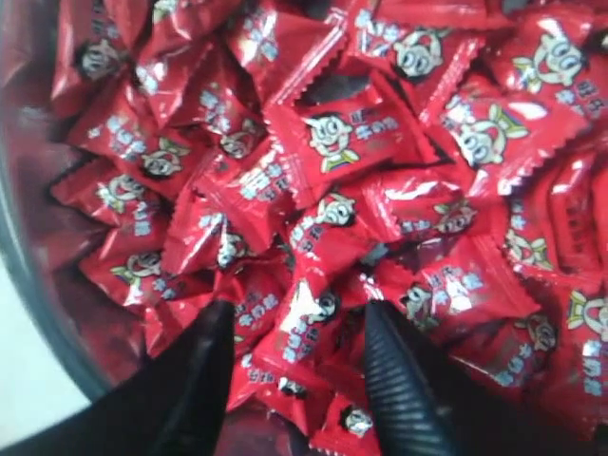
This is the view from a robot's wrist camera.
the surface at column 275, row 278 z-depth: 15.3 cm
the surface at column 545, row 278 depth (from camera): 12.5 cm
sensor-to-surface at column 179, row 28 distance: 11.8 cm
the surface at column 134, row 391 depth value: 7.5 cm
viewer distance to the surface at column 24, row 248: 13.7 cm
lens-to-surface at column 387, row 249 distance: 14.4 cm
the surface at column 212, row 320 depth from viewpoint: 10.1 cm
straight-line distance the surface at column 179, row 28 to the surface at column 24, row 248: 7.8 cm
